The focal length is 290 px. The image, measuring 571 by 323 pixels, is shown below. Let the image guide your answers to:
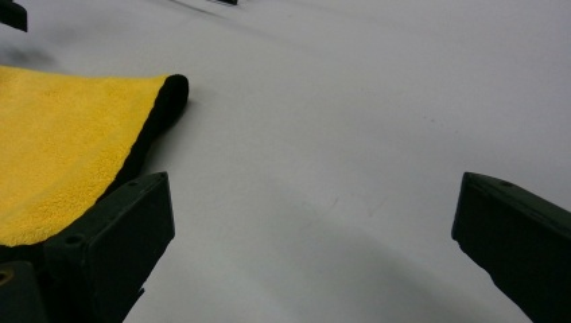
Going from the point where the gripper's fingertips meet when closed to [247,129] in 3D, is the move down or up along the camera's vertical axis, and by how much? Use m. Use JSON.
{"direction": "up", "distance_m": 0.028}

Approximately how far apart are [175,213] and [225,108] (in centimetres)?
8.6

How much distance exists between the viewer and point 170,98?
213 millimetres

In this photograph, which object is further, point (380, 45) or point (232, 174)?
point (380, 45)

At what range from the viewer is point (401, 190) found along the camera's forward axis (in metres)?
0.15

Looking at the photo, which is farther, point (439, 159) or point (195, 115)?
point (195, 115)

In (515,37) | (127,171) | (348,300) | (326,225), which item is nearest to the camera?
(348,300)

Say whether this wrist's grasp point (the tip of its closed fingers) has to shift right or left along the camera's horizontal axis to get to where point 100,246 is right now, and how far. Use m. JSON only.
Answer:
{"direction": "left", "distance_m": 0.046}

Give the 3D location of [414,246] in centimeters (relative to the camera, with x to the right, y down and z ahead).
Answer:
(6.0, 4.0, 13.5)

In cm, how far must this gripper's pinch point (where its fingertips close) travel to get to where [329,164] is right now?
6.1

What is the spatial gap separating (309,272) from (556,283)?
0.09m

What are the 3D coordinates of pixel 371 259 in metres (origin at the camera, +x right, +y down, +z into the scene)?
(0.040, 0.045, 0.135)

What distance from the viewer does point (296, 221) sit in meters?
0.15

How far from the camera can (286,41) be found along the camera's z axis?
25.9cm

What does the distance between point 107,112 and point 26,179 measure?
0.07 metres

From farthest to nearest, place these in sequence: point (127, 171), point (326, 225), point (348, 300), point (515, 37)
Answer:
point (515, 37) > point (127, 171) > point (326, 225) > point (348, 300)

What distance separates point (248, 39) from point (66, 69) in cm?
19.0

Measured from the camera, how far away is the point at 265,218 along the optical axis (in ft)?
0.51

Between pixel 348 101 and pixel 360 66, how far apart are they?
4.0 cm

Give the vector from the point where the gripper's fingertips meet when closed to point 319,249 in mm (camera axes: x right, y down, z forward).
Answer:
(8, 36, 29)

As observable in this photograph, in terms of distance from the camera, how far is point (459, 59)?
208mm

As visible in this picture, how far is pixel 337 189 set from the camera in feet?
0.52

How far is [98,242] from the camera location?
0.06 metres

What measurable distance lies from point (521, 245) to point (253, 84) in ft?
0.65

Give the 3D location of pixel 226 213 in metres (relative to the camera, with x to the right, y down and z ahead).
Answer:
(-0.032, 0.029, 0.162)

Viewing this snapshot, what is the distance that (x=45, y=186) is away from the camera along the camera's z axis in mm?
177

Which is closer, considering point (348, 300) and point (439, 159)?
point (348, 300)
